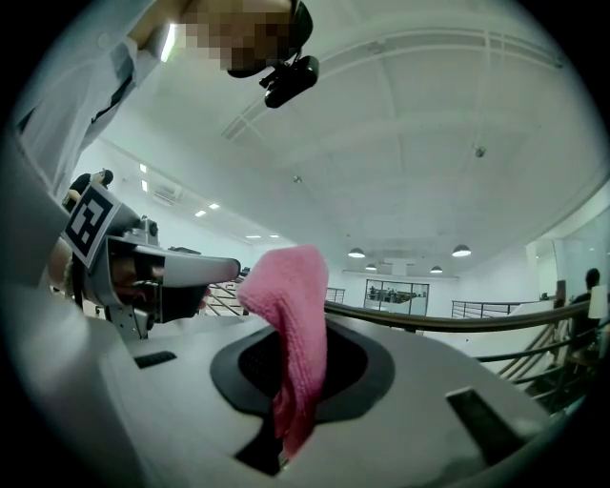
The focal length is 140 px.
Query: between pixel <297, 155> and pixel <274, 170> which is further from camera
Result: pixel <274, 170>
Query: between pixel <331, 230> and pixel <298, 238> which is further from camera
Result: pixel <331, 230>
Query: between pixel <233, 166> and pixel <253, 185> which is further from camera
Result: pixel <253, 185>
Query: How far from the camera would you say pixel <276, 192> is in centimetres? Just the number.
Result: 352
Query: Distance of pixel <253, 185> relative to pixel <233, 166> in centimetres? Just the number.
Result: 62
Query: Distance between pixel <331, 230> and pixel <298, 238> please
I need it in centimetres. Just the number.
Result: 151
